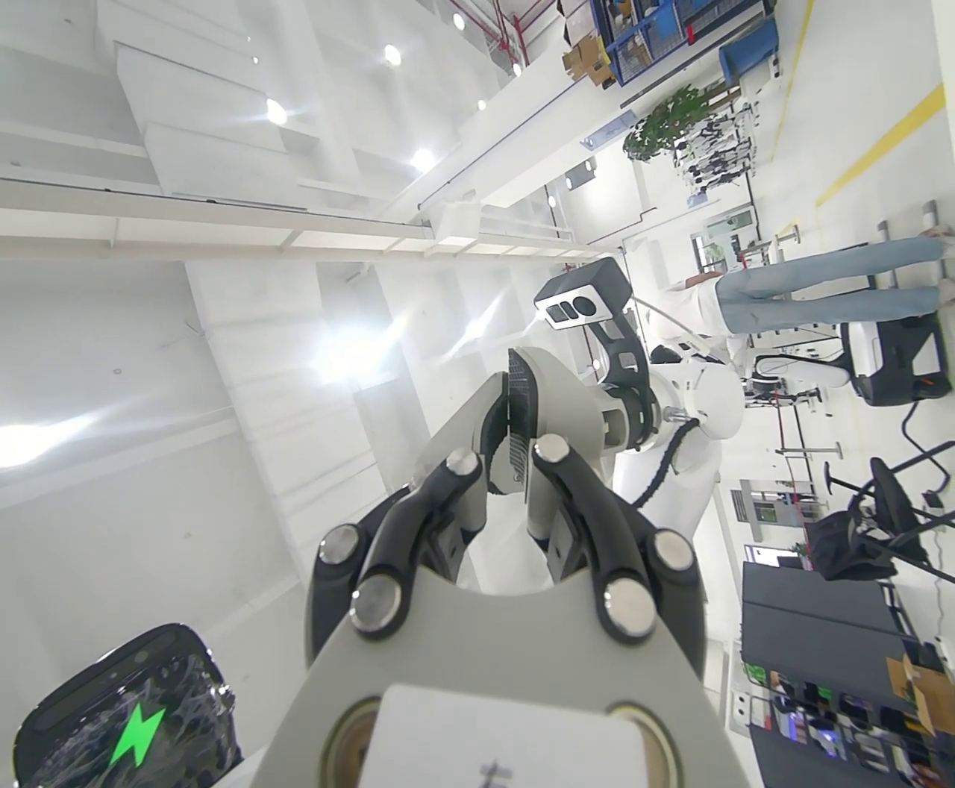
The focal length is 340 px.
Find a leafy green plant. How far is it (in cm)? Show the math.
Position in the image: (677, 113)
Opposite edges: (652, 111), (679, 139)
Size in the image = √((679 − 652)² + (139 − 111)²) = 39 px
True size ≈ 54.6 cm
Depth = focal length × true size / size in the image = 340 × 54.6 / 39 = 476.0 cm
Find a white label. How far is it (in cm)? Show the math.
Position in the image: (433, 737)
Opposite edges: (372, 736), (641, 736)
Size in the image = 641 − 372 = 269 px
True size ≈ 3.7 cm
Depth = focal length × true size / size in the image = 340 × 3.7 / 269 = 4.7 cm
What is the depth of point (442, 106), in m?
5.507
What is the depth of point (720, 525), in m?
6.623
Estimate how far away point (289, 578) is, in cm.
442.7
